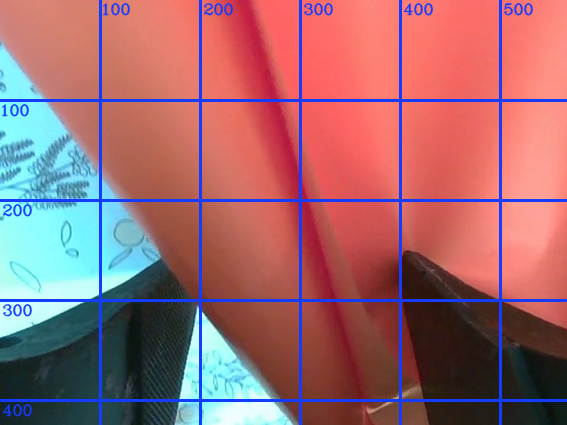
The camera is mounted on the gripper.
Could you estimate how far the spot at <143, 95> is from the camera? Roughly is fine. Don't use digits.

nine centimetres

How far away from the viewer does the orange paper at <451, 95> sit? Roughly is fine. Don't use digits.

thirteen centimetres

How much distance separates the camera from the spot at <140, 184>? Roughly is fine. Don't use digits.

ten centimetres

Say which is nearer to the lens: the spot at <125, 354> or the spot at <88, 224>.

the spot at <125, 354>

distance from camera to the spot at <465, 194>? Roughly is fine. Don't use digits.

fourteen centimetres

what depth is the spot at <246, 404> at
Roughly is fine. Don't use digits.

eighteen centimetres

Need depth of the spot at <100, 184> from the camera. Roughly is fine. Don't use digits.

fourteen centimetres

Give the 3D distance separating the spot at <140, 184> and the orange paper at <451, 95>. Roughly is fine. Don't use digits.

nine centimetres

